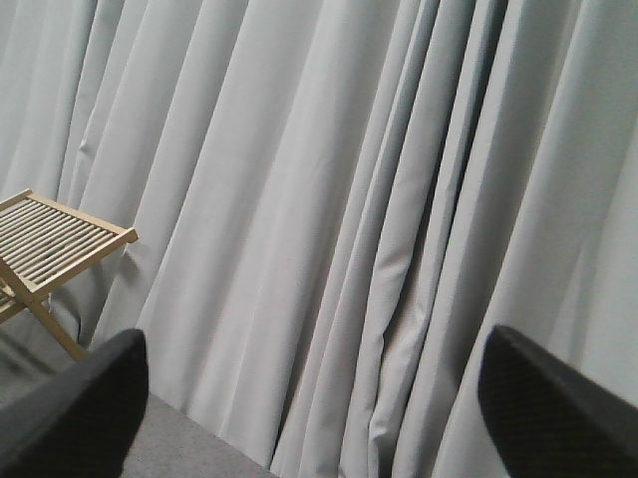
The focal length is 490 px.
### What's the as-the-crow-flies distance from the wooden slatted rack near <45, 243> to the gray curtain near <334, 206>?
It's about 57 cm.

